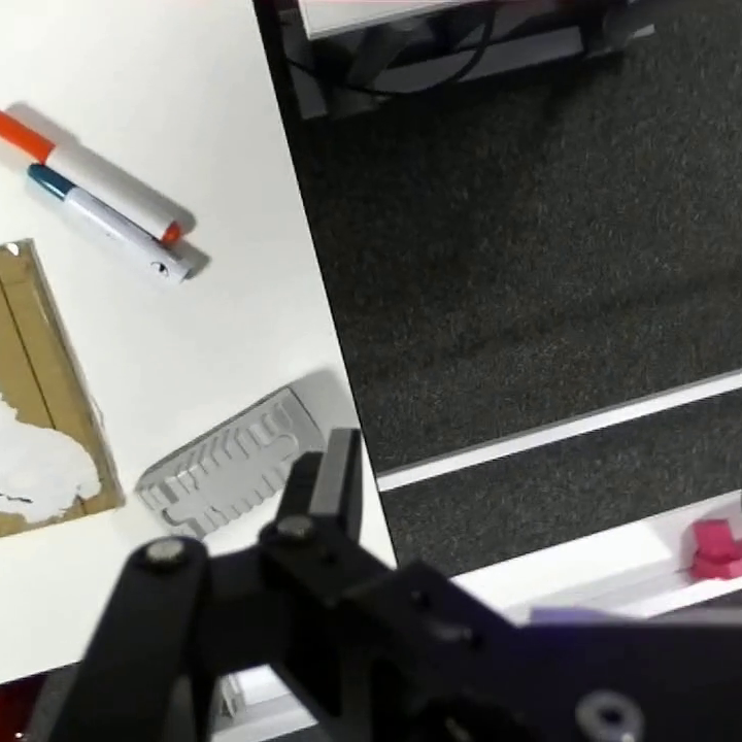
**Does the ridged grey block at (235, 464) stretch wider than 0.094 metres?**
no

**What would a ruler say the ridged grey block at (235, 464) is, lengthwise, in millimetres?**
about 132 millimetres

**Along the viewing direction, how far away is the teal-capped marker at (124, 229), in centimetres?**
about 49.3 centimetres

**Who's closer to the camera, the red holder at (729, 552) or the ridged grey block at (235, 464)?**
the ridged grey block

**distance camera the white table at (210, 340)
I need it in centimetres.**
about 53.6 centimetres

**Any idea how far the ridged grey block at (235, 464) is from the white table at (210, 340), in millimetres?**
about 99 millimetres

